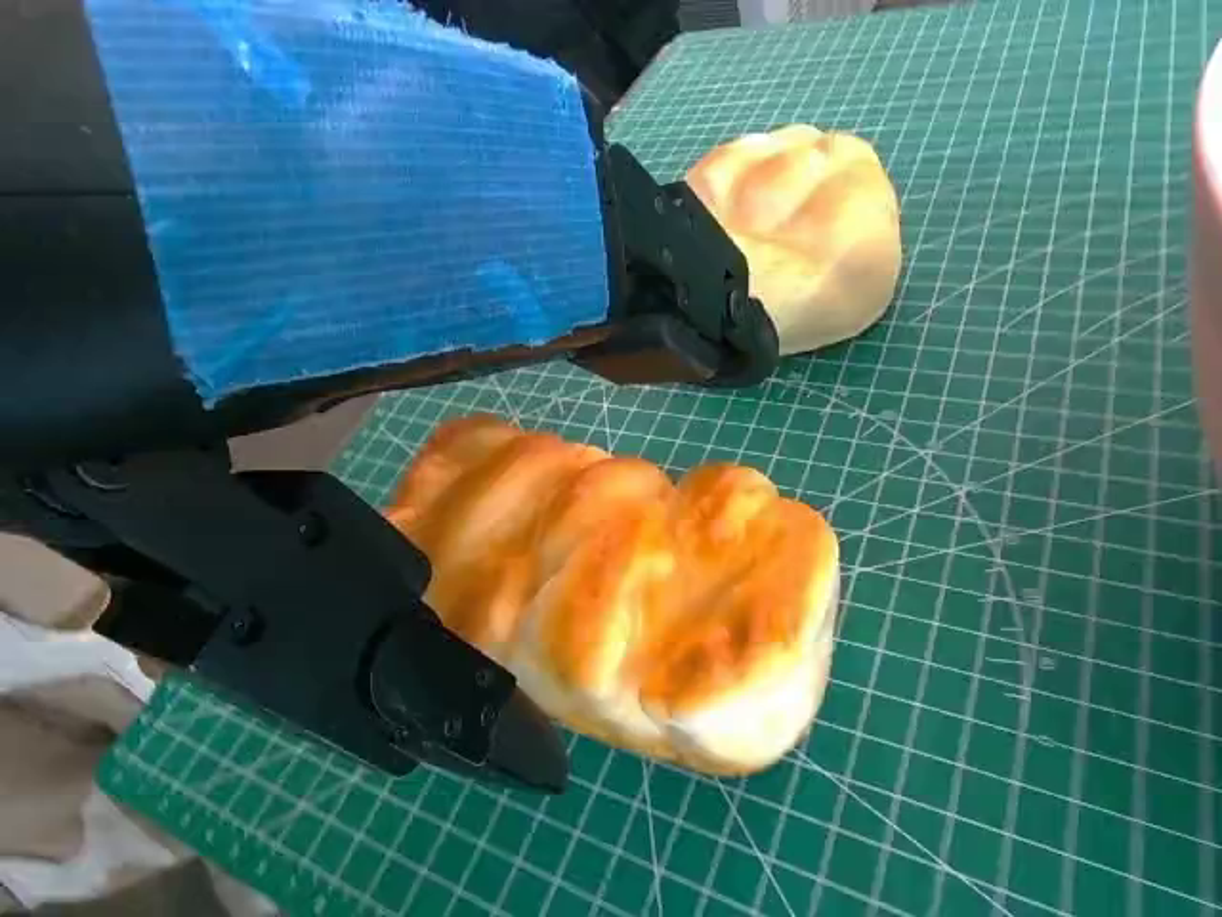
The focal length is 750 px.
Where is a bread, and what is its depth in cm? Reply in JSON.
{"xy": [659, 612], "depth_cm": 13.6}
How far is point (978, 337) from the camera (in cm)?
21.1
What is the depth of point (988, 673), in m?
0.151
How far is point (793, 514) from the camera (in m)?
0.141
